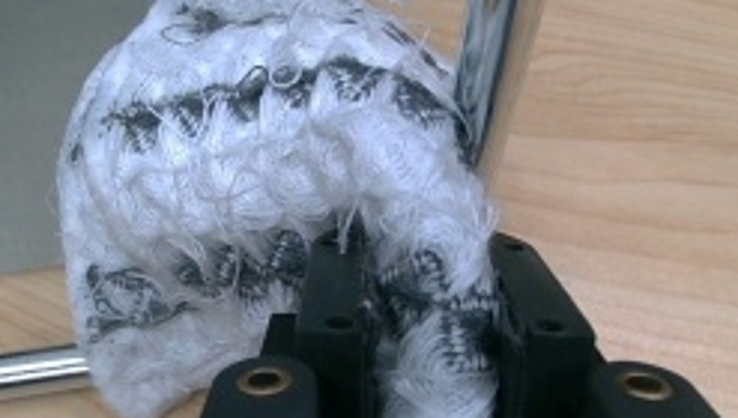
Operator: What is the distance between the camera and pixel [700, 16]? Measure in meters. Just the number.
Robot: 0.228
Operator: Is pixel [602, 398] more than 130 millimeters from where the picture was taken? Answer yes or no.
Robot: No.
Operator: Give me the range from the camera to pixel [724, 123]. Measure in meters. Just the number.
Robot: 0.195
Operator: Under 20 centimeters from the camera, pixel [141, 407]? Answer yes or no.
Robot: Yes.
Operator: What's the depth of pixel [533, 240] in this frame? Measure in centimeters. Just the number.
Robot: 16.6
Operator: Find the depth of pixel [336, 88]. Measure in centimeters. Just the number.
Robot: 9.1
